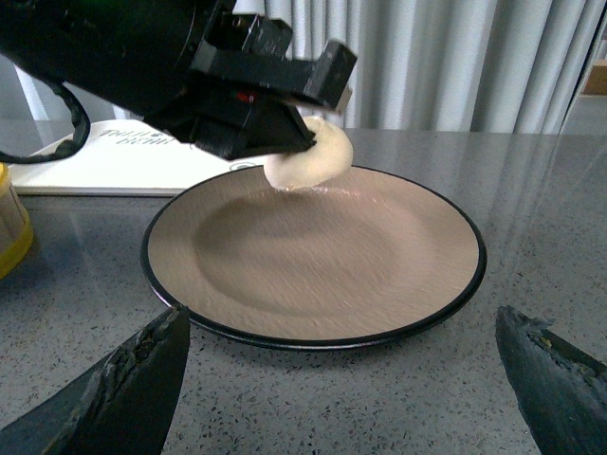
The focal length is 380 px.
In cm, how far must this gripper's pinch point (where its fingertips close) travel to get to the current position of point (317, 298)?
14.7

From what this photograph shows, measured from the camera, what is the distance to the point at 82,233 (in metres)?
0.345

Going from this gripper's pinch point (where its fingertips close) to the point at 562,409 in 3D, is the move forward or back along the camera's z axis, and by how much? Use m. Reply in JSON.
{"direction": "back", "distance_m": 0.025}

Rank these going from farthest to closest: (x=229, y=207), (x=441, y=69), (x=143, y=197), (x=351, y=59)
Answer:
(x=441, y=69), (x=143, y=197), (x=229, y=207), (x=351, y=59)

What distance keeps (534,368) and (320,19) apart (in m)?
0.603

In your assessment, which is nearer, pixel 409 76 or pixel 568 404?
pixel 568 404

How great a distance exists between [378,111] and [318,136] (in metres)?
0.458

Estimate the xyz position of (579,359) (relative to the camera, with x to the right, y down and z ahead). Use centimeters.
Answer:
(5.6, 2.6, 7.6)

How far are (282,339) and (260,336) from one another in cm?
1.0

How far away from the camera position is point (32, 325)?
244 millimetres

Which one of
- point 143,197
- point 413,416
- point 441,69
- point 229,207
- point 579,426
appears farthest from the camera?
point 441,69

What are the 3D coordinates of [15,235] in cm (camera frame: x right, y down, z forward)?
(-23.6, 0.3, 30.6)

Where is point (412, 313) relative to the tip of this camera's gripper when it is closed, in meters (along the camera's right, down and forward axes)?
(0.048, 0.019, 0.094)

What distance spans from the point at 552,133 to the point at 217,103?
2.138 ft

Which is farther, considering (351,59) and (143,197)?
(143,197)

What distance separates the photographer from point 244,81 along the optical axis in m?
0.160

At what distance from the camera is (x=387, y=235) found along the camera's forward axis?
295 millimetres

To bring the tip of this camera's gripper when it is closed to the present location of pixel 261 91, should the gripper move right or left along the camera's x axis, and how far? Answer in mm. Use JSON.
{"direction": "left", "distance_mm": 26}

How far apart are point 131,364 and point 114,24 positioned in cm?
13.5

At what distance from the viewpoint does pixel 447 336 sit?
235 mm

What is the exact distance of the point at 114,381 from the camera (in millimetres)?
71

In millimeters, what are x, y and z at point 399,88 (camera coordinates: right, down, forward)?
(159, -238, 625)

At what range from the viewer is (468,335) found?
23.7cm

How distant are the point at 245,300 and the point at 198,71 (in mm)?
138

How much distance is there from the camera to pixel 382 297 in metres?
0.242

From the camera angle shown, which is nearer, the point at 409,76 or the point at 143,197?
the point at 143,197

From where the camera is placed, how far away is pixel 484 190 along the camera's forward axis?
1.428ft
